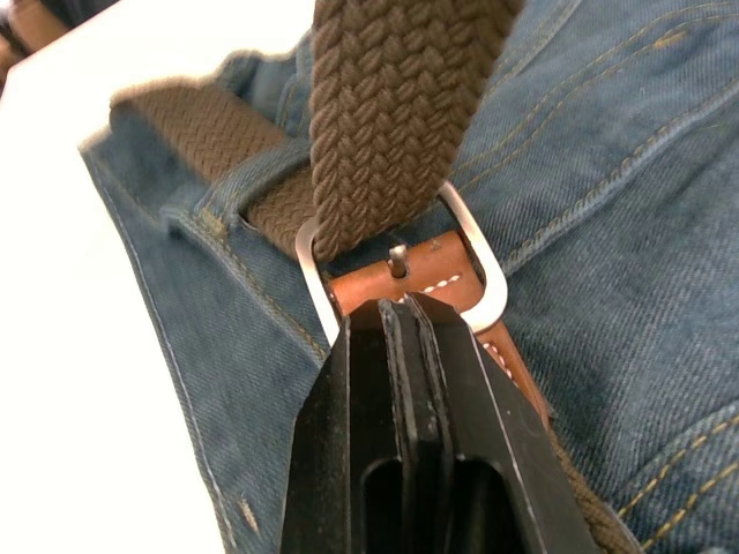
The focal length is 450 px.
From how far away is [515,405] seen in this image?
65mm

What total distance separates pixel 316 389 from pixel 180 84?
15.6cm

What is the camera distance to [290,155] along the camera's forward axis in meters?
0.134

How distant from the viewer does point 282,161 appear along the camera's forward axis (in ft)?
0.436

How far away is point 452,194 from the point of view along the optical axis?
0.357ft

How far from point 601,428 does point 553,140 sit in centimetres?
8.2

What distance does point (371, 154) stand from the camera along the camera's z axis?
0.303 ft

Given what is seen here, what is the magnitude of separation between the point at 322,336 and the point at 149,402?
6.4cm

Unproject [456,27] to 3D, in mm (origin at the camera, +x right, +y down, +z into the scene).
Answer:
(14, -39, 71)

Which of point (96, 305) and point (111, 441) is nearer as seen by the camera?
point (111, 441)

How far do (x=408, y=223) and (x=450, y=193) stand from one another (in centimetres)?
1.4

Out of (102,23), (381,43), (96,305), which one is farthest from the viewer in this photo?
(102,23)

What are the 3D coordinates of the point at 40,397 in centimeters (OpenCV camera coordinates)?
(-11.2, 4.2, 15.1)

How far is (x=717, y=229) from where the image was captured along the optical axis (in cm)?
9.7

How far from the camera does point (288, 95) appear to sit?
181 mm

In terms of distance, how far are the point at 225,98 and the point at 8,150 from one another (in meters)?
0.245

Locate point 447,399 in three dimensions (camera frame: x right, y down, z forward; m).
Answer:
(0.010, 0.017, 0.061)

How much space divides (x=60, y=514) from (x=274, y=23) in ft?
0.908

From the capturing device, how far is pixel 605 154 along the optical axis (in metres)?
0.119

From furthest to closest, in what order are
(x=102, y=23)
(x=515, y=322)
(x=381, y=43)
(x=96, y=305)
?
(x=102, y=23)
(x=96, y=305)
(x=515, y=322)
(x=381, y=43)

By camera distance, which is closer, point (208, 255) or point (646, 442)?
point (646, 442)

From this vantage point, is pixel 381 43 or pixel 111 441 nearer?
pixel 381 43

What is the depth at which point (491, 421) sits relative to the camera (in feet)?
0.197
